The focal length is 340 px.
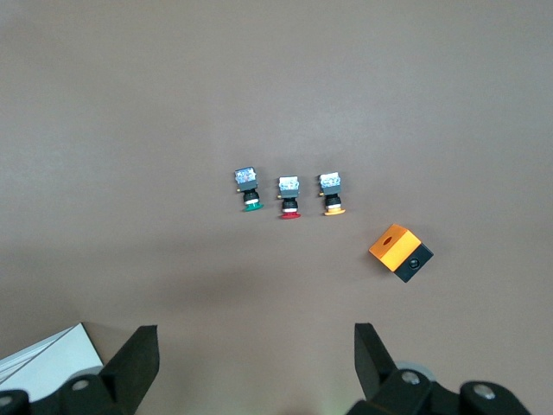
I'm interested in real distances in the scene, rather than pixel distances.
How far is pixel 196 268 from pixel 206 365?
0.203 m

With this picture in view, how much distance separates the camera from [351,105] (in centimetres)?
62.0

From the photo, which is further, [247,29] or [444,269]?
[444,269]

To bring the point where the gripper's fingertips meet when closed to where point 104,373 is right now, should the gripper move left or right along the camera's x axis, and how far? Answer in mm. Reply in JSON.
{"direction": "left", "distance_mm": 48}

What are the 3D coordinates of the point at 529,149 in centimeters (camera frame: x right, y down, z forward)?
(47.8, -11.4, 63.1)

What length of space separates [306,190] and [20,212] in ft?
1.810

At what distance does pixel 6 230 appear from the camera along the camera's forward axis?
2.104 ft

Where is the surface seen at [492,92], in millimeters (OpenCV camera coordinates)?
(401, -216, 619)

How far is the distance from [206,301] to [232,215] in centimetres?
17.8

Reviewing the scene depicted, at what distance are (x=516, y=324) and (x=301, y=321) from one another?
17.17 inches

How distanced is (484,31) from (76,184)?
812 mm

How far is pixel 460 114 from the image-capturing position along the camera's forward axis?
623 mm

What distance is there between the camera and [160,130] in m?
0.624

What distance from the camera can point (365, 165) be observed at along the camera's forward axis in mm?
633

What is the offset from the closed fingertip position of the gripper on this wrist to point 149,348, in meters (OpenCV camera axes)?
(-0.044, -0.001, -0.023)

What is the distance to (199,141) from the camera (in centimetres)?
62.7

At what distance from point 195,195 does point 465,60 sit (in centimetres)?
56.2

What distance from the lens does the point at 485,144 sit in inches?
24.78

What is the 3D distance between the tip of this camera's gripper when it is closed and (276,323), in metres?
0.532

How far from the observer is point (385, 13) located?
1.972 ft

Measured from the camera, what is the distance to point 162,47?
1.988 ft

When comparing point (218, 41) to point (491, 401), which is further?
point (218, 41)

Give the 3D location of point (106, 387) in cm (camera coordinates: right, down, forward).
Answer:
(-5.7, 5.9, 11.0)

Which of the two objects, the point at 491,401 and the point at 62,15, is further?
the point at 62,15

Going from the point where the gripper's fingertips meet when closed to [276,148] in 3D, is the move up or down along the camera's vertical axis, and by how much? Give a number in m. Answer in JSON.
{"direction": "up", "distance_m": 0.173}
